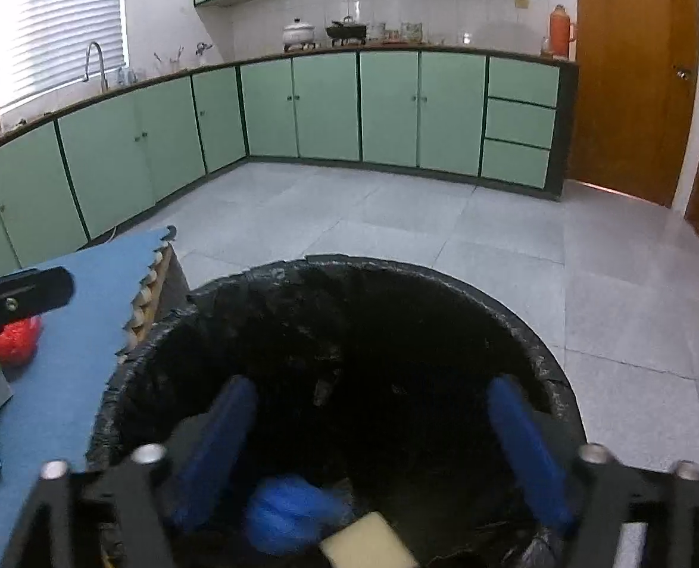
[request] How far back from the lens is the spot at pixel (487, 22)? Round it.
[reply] 171 centimetres
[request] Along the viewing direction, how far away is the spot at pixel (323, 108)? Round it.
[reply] 204 centimetres
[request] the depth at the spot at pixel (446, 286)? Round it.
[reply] 30 centimetres
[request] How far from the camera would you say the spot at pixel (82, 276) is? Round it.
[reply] 39 centimetres
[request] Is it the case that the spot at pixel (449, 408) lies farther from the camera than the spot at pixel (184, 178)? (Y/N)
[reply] N
